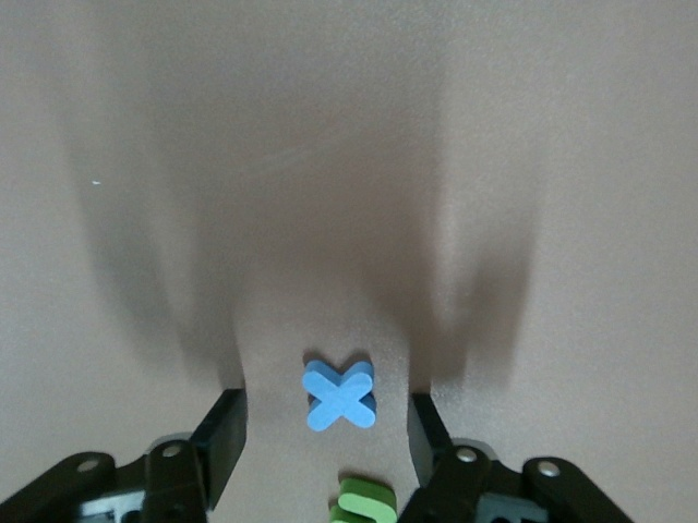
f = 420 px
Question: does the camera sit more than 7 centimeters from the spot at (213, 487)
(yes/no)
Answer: yes

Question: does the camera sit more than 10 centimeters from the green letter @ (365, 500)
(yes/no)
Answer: yes

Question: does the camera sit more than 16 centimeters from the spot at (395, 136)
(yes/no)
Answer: no

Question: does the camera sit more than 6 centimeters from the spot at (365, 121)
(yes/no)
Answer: yes

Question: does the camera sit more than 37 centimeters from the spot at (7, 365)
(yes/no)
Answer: no

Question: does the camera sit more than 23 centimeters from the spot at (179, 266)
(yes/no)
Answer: no

